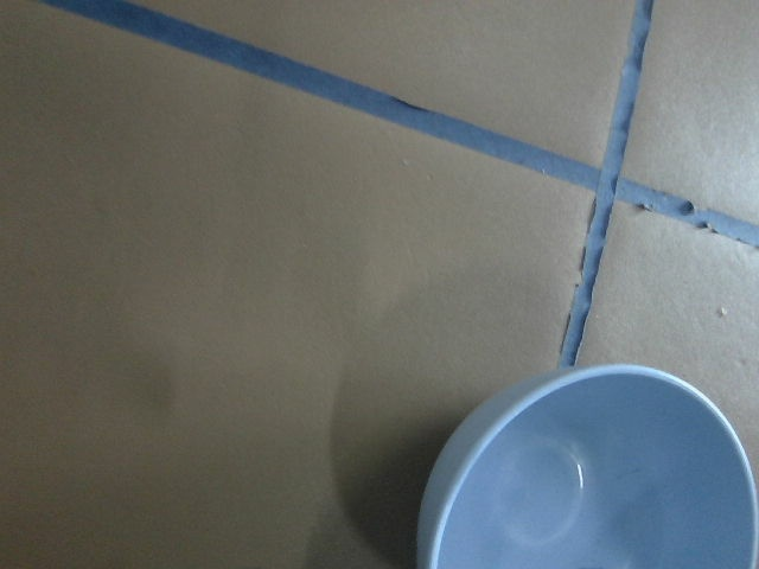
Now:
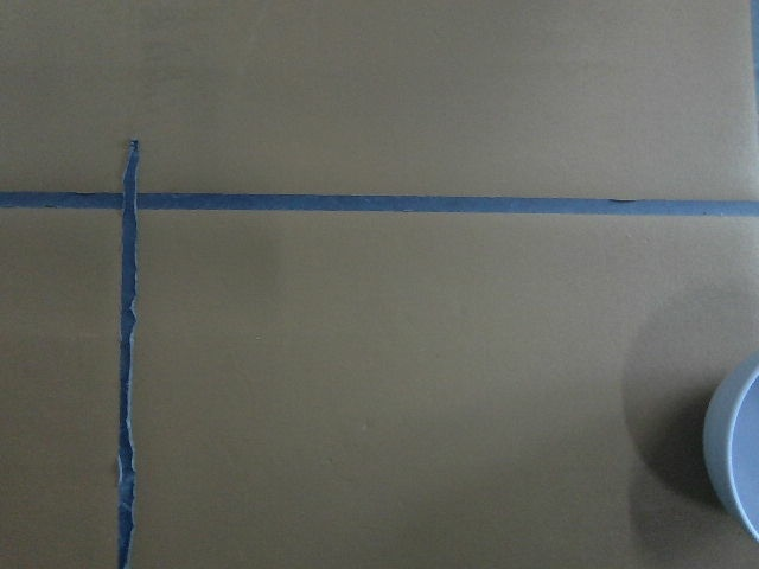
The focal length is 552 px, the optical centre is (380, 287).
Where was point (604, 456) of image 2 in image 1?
[280, 490]
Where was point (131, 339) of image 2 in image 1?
out of view
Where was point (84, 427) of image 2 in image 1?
out of view
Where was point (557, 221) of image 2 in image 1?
[301, 104]
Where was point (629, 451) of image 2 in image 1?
[321, 487]
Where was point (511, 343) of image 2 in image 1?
[170, 282]
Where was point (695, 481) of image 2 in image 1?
[408, 545]
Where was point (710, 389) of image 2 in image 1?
[462, 415]
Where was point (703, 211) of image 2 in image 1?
[521, 159]
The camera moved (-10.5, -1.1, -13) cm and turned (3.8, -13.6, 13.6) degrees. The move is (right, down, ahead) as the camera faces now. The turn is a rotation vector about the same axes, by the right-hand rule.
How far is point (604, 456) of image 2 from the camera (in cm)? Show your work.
Same point in image 1: (280, 490)
Lens distortion: small
Without the rotation = (280, 490) rotated by (-3.8, 13.6, -13.6) degrees = (466, 534)
Disparity in x = 466 − 604 = -138 px
Pixels from centre = 466 − 380 = 86 px
Depth = (focal length × move right − pixels from centre × move ahead) / disparity = (552 × (-10.5) − 86 × (-13)) / (-138) = (-5796 − (-1118)) / (-138) = -4678 / (-138) = 33.9 cm
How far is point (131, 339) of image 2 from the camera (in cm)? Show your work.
Same point in image 1: out of view, so can't triangulate
Depth ≈ 32.8 cm
